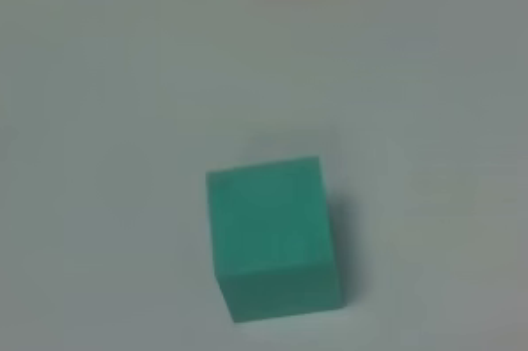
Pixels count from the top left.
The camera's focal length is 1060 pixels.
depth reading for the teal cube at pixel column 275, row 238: 34.9 cm.
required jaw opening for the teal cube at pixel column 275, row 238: 4.0 cm.
